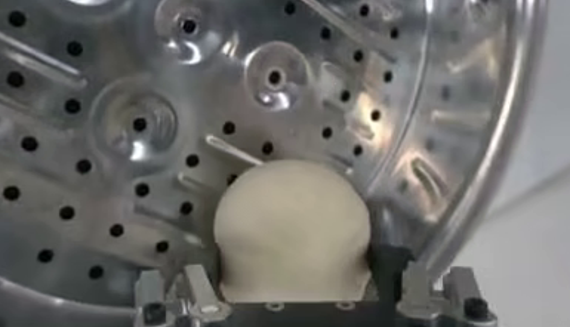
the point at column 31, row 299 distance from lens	22 centimeters
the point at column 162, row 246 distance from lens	26 centimeters
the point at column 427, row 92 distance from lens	28 centimeters
